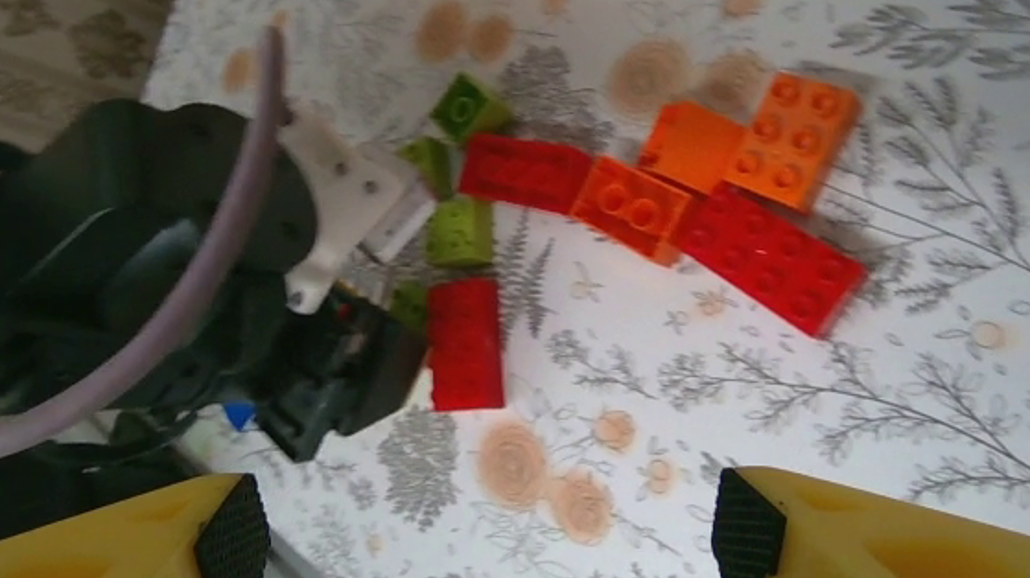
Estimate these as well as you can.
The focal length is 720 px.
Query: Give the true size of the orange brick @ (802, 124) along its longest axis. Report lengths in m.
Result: approx. 0.047 m
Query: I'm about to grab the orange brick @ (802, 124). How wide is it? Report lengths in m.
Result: approx. 0.032 m
